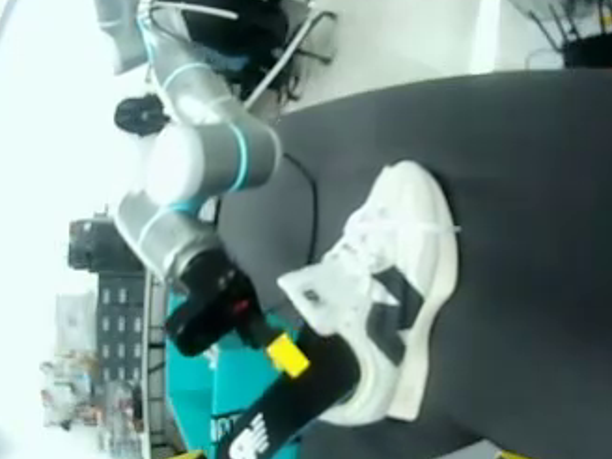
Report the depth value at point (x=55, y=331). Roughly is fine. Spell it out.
two hundred sixty-five centimetres
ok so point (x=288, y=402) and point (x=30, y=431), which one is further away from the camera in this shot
point (x=30, y=431)
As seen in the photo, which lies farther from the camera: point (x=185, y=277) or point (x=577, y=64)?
point (x=577, y=64)
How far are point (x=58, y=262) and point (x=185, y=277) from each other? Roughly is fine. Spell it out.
three hundred two centimetres
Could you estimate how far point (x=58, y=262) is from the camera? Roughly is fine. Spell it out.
two hundred seventy-nine centimetres
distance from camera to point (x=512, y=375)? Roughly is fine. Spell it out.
thirty centimetres
